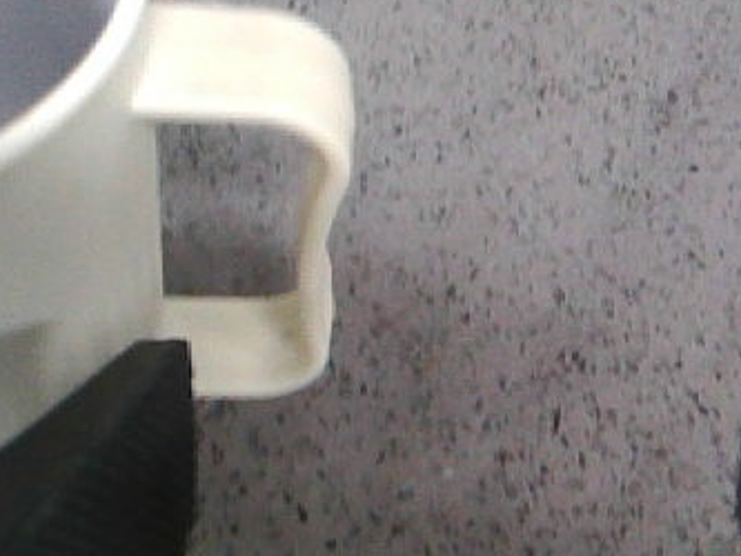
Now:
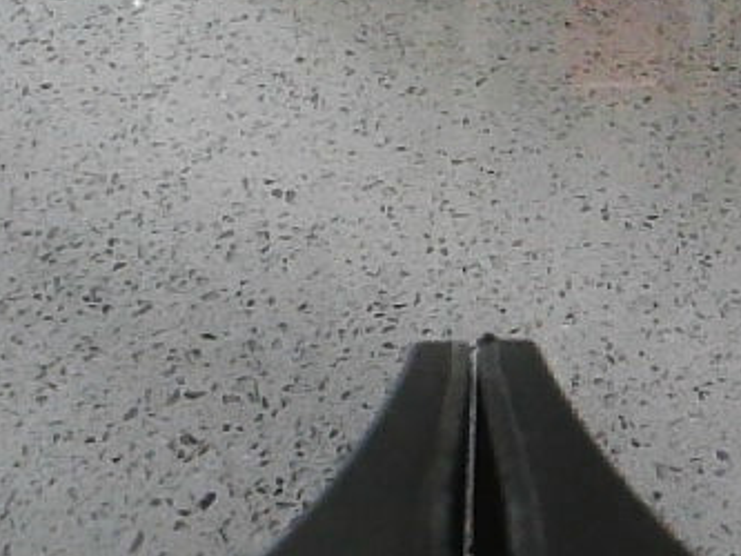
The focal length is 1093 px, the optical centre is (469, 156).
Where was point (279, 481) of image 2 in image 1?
out of view
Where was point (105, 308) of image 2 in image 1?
out of view
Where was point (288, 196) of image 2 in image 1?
out of view
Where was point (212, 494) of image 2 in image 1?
out of view
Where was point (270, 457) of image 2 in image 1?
out of view
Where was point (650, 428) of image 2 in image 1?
out of view
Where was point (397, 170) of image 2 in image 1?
out of view
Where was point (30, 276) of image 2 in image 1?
out of view
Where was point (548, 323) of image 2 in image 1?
out of view
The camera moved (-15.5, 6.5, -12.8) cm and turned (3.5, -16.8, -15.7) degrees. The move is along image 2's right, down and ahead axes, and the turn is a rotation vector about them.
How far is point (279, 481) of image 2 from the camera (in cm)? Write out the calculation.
In image 1: out of view, so can't triangulate
Estimated depth ≈ 23.2 cm
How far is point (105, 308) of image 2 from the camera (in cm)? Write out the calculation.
In image 1: out of view, so can't triangulate
Estimated depth ≈ 25.4 cm
